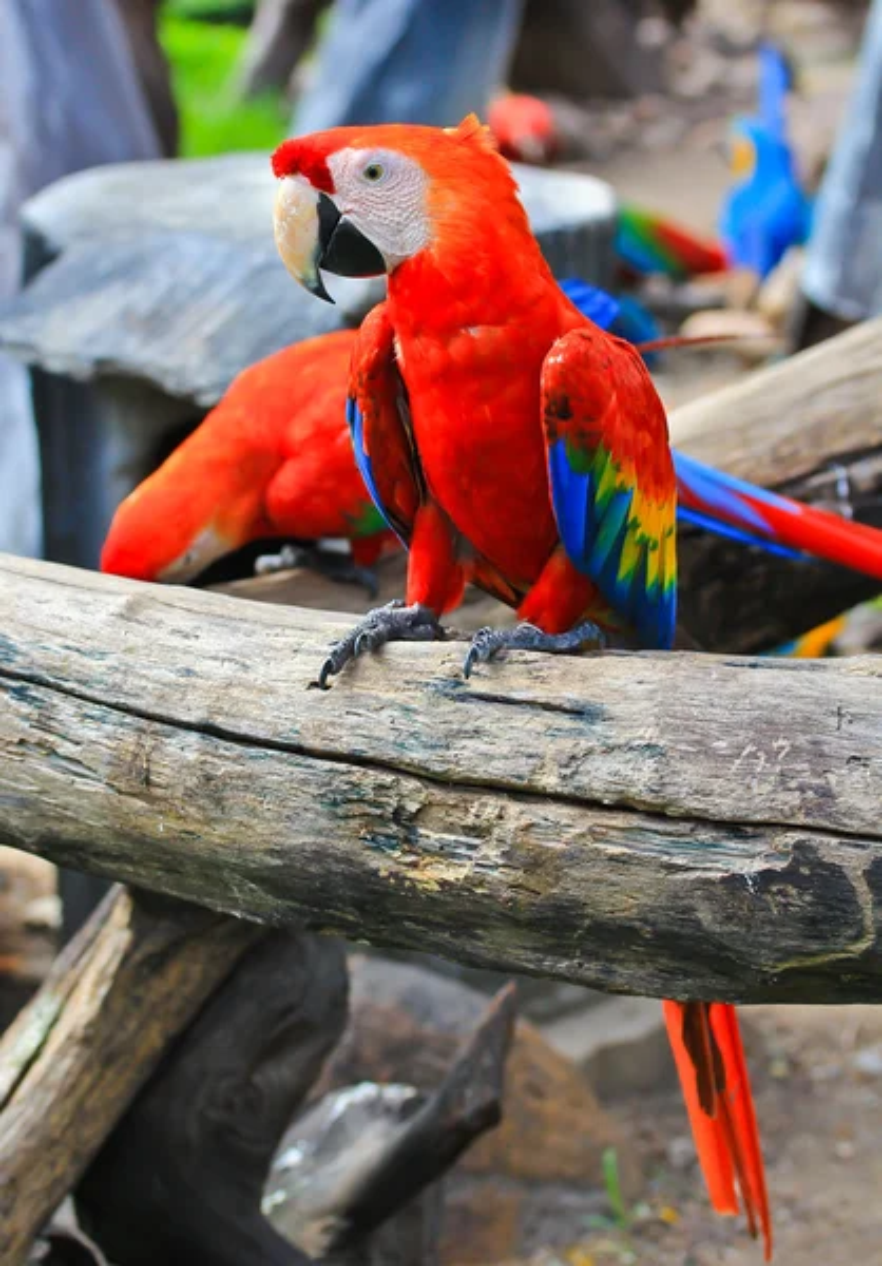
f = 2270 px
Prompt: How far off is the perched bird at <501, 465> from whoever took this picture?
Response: Approximately 1.52 meters.

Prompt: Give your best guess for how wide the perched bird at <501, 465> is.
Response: Approximately 0.20 meters.

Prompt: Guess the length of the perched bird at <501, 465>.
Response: Approximately 0.78 meters.

